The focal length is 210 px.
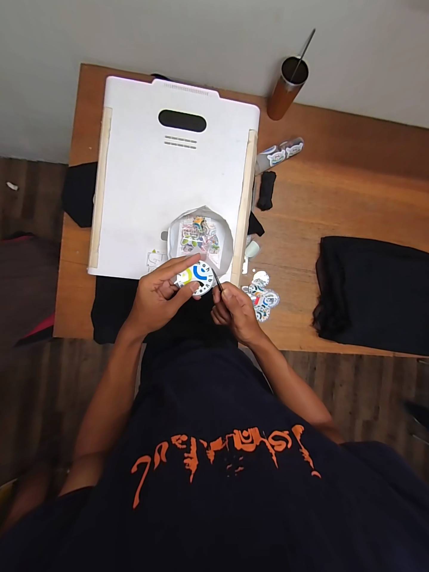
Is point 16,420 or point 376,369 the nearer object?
point 16,420

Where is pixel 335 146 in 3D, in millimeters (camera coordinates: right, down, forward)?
(446, -515, 775)

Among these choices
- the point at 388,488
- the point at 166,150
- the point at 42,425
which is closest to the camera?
the point at 388,488

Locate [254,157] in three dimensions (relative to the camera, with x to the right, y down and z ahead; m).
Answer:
(0.108, -0.350, 0.575)

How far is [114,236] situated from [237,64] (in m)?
0.783

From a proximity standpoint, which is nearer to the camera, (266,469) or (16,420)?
(266,469)

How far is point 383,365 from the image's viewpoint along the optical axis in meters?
1.627

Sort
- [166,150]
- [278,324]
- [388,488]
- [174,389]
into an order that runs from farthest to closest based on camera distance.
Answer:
[278,324] → [166,150] → [174,389] → [388,488]

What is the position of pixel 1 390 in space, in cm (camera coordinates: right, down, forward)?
(-153.9, 75.5, 151.9)

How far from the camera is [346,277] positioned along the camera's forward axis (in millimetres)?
673

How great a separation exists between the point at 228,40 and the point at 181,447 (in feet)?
3.781

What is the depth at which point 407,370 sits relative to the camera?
166.2cm

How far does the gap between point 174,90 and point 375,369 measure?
6.847 ft

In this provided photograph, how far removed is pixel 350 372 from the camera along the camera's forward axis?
1.642m

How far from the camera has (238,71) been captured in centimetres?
76.9

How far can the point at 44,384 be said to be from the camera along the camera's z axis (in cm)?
139.6

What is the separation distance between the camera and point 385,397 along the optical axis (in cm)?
170.5

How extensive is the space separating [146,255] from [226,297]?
0.969 ft

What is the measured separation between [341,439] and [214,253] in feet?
1.535

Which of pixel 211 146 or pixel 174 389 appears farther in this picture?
pixel 211 146

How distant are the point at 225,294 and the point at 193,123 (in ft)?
1.596

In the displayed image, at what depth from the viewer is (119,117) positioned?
531mm

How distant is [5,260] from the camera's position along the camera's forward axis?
0.766 meters
